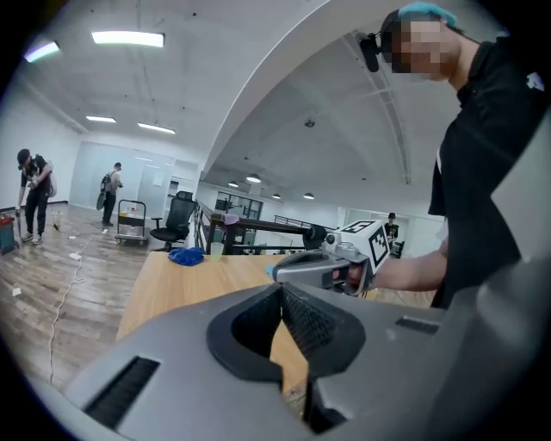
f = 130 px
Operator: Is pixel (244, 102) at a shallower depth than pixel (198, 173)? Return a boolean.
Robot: true
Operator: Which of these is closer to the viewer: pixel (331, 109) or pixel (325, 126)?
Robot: pixel (331, 109)
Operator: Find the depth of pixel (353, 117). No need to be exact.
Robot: 204 cm
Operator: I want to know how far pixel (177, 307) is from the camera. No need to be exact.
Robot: 31 cm
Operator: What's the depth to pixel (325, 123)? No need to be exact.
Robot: 247 cm
